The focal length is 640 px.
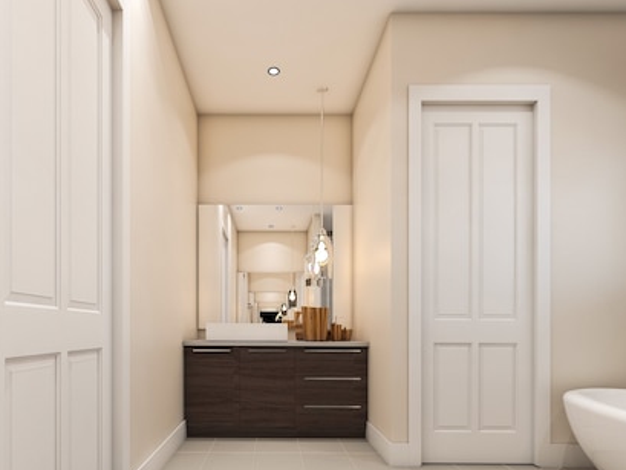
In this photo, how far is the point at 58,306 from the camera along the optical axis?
2150 mm

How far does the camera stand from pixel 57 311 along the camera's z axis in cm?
212

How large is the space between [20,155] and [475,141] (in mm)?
3051

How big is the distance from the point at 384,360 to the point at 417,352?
317mm

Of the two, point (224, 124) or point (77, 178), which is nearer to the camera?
point (77, 178)

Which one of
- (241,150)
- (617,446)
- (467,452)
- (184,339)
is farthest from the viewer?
(241,150)

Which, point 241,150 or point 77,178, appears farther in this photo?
point 241,150

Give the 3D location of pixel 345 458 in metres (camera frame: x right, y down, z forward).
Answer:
(0.21, 1.48, 4.22)

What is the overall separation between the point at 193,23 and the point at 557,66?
2359mm

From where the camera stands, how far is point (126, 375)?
2848 mm

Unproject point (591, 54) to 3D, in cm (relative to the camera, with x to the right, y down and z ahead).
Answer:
(177, -115, 421)

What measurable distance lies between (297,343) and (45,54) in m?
3.40

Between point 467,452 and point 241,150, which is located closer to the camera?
point 467,452

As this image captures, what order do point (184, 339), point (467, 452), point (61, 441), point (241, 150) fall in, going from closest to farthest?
1. point (61, 441)
2. point (467, 452)
3. point (184, 339)
4. point (241, 150)

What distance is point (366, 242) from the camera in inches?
202

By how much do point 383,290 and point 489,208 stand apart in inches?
34.0

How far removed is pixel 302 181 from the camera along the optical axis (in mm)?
5902

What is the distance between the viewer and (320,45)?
14.8ft

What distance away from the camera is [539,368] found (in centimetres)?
401

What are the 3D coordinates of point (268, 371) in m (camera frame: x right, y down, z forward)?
(-0.35, 1.07, 4.99)

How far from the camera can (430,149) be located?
4.17 m

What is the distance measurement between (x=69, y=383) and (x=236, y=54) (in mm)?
3002

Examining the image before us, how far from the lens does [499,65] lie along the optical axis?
4.17m
